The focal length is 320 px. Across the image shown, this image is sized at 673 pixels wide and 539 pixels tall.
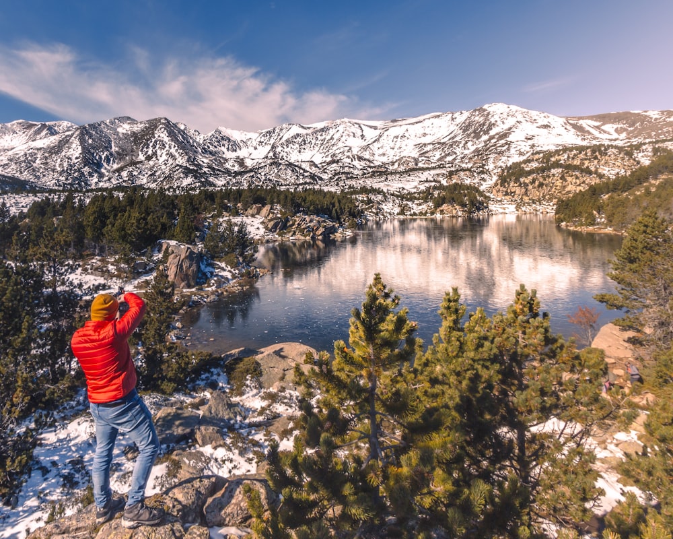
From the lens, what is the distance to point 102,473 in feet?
20.8

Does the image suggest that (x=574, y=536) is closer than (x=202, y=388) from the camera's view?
Yes

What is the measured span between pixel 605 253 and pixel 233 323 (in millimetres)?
74483

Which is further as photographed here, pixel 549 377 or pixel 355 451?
pixel 355 451

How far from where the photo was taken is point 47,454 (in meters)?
11.4

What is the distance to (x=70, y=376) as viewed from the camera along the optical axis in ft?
44.4

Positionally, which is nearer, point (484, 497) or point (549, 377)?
point (484, 497)

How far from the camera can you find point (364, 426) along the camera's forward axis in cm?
794

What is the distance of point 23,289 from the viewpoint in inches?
634

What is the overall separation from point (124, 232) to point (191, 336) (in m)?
34.3

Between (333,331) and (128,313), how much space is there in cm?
3035

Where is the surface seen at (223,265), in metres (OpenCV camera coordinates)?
(-22.75, -0.74, 63.47)

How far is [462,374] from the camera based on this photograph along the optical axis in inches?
447

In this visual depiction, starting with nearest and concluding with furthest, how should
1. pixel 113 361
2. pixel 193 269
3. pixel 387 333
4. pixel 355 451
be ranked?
pixel 113 361 → pixel 387 333 → pixel 355 451 → pixel 193 269

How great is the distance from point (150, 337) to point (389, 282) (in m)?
40.4

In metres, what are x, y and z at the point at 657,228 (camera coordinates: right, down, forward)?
(24.76, -3.19, 24.38)

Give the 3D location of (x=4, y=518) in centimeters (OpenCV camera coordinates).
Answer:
(-897, 671, 854)

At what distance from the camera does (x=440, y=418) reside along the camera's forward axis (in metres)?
7.04

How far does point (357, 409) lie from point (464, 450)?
13.9 feet

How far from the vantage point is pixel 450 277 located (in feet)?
184

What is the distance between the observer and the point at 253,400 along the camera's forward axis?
19.8 metres

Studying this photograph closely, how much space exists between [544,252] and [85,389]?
272 feet

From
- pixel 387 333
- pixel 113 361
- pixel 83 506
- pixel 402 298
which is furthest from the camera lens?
pixel 402 298
